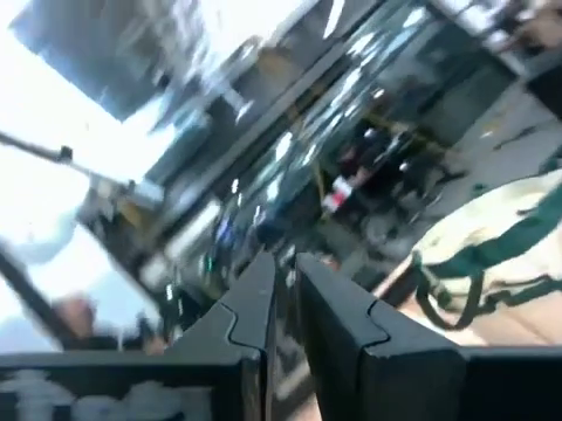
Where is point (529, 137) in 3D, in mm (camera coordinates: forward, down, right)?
(3707, -687, 2324)

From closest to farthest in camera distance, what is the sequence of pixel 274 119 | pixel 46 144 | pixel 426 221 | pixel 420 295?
1. pixel 420 295
2. pixel 46 144
3. pixel 426 221
4. pixel 274 119

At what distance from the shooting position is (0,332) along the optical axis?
8.565 ft

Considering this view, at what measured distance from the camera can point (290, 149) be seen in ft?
15.36

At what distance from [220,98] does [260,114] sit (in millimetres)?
525

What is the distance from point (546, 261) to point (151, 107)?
430.1 centimetres

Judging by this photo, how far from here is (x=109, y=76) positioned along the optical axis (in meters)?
3.57

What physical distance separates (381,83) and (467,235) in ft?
15.78

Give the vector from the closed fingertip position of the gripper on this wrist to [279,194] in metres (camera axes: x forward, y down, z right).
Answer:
(4.451, -0.207, -0.034)

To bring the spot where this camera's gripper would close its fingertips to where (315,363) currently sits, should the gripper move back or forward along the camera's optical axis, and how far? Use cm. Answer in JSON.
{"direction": "back", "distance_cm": 2.2}

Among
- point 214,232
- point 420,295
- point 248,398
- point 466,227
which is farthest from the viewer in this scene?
point 214,232

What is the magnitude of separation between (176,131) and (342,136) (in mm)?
1997

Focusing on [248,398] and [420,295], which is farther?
[420,295]

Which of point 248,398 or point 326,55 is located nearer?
point 248,398

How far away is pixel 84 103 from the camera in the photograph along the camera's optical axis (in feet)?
11.59

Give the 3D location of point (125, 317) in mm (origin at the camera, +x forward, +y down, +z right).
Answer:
(2889, 832, -1208)

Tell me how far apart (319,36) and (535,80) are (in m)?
2.52

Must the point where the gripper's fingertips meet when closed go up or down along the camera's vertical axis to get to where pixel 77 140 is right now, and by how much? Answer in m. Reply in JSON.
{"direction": "up", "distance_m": 0.665}

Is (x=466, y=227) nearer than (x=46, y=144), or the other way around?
(x=466, y=227)

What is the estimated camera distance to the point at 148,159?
13.878ft

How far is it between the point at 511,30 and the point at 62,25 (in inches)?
154.89

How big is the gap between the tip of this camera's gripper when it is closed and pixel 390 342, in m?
0.05

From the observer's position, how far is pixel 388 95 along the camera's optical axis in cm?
484.3

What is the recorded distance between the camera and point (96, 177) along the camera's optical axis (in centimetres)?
351.7

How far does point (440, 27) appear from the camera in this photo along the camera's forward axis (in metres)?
4.95

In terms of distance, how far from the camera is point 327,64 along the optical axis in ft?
15.73

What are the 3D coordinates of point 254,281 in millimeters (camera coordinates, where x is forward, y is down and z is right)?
(85, 16, -6)
